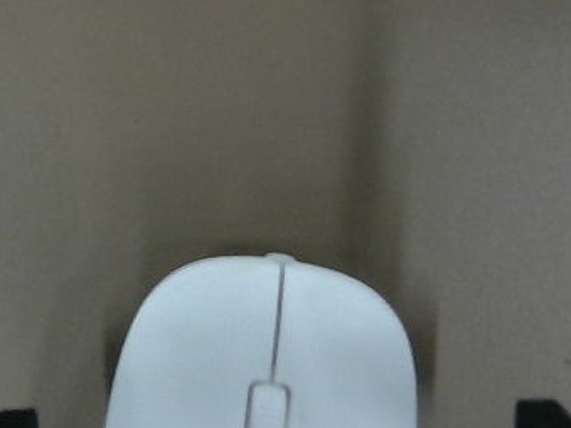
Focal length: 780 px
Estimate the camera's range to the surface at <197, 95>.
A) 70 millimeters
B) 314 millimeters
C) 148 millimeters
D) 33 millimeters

C)

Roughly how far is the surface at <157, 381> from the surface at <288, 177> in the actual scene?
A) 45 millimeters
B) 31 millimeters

A)

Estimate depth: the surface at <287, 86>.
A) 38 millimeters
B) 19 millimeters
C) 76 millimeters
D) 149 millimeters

D)

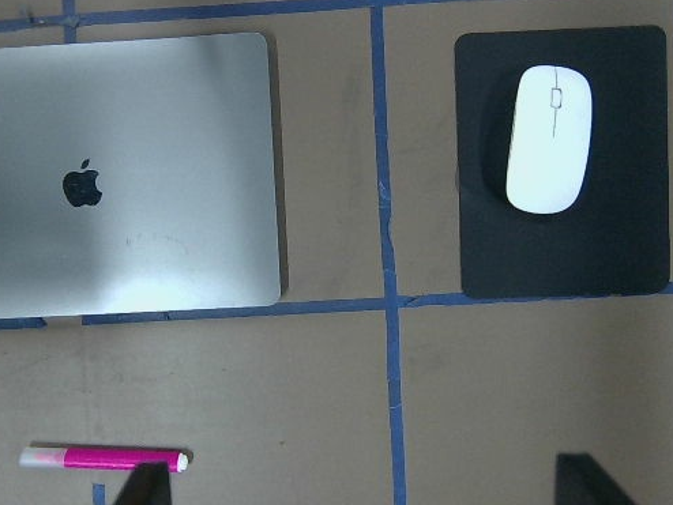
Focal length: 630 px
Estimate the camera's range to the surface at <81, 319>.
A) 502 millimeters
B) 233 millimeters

A)

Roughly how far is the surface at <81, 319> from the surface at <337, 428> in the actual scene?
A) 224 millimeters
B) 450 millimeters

A)

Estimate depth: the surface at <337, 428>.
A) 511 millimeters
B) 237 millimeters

A)

